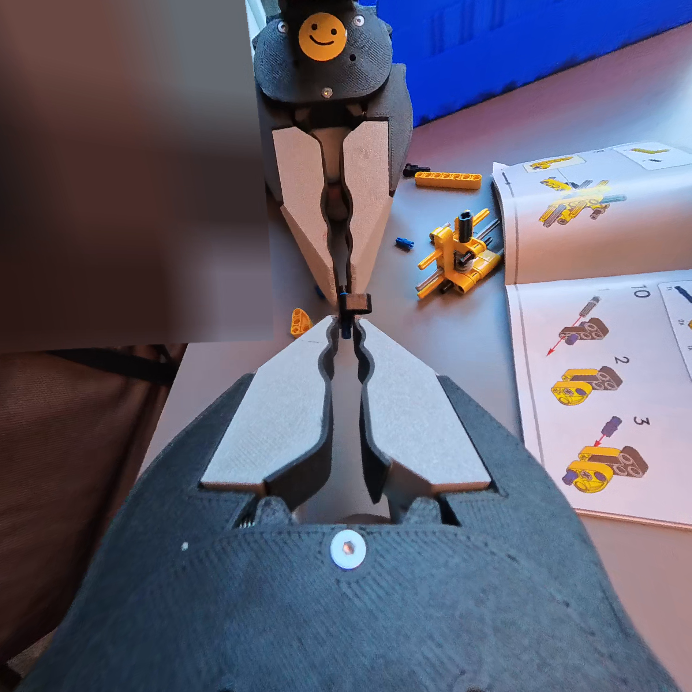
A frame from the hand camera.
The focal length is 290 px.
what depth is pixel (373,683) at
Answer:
About 37 mm
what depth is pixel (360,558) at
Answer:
About 50 mm
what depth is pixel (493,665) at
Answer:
About 38 mm
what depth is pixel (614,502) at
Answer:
About 117 mm
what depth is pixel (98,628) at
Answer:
About 44 mm
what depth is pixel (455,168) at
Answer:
About 253 mm
